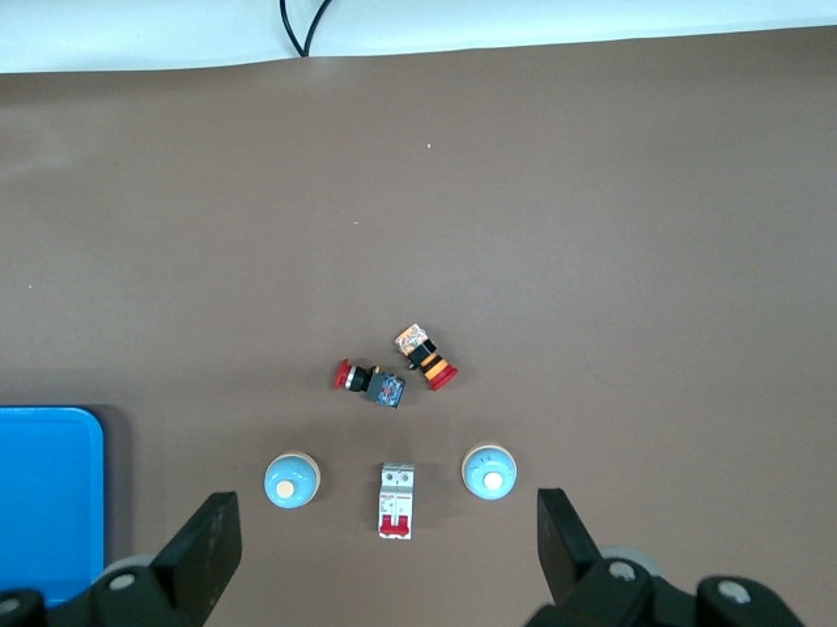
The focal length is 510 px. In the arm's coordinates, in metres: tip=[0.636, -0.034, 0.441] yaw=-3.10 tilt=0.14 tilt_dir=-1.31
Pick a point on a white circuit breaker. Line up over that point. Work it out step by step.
White circuit breaker: pixel (396, 477)
Going straight down, the gripper lands at: (420, 372)
Gap right in the picture: about -0.027 m
Gap up in the picture: about -0.114 m
Picture right, in the arm's axes = (cos(yaw), sin(yaw)) = (cos(-3.10), sin(-3.10)) = (-0.999, -0.042)
Picture up, in the arm's axes = (-sin(yaw), cos(yaw)) = (0.042, -0.999)
Move = gap right * picture right + gap up * picture up = -0.027 * (-0.999, -0.042) + (-0.114) * (0.042, -0.999) = (0.022, 0.115) m
Goal = tip + move = (0.636, -0.034) + (0.022, 0.115) = (0.658, 0.081) m
Length of the move = sqrt(0.022^2 + 0.115^2) = 0.117 m
Lined up before the move (within 0.02 m)? 0.117 >= 0.02, so no
